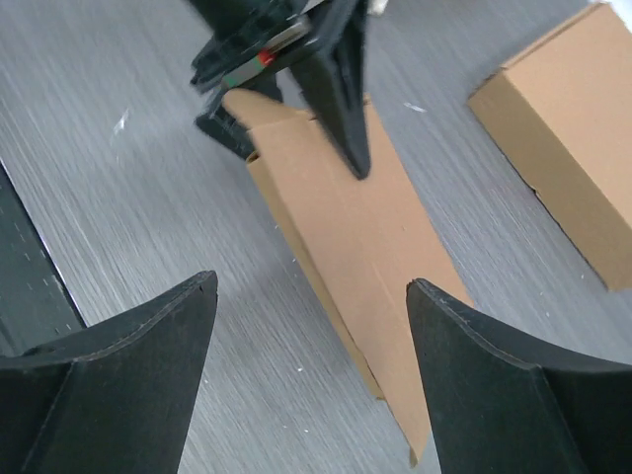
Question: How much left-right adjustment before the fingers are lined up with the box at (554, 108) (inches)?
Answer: Right: 9.2 in

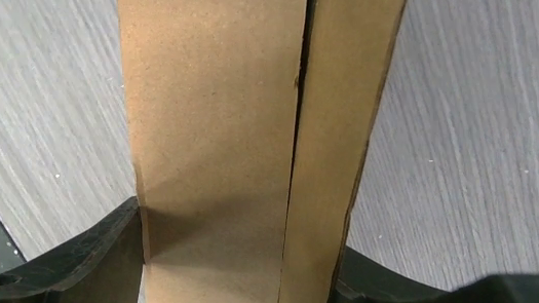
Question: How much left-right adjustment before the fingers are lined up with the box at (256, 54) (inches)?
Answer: Right: 0.5 in

